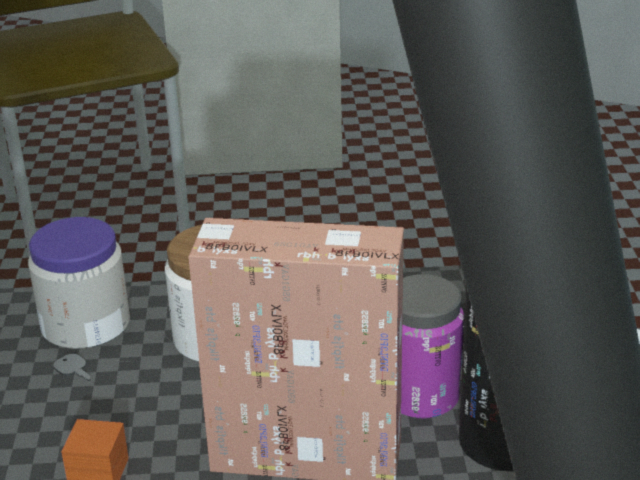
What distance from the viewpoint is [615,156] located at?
326.7 centimetres

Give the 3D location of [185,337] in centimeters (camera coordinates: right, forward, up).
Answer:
(-12.0, 104.0, -8.7)

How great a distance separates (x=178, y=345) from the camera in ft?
3.46

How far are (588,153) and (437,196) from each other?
8.632ft

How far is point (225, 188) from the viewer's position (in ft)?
10.39

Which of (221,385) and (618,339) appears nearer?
(618,339)

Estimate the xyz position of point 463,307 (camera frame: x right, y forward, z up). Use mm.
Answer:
(129, 1048, -61)

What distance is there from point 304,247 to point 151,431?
25.0cm

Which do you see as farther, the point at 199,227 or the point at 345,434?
the point at 199,227

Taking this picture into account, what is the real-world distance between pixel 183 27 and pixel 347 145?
626 mm

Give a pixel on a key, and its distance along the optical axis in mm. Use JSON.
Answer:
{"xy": [71, 366], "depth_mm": 1049}

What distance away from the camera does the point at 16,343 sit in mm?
1086

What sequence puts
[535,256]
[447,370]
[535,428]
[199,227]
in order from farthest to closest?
[199,227]
[447,370]
[535,428]
[535,256]

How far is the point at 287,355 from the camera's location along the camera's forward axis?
33.83 inches

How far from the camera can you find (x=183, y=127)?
3.15 m

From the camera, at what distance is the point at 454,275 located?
1.16m

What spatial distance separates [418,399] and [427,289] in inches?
3.64

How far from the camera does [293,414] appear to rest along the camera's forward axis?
0.89 m
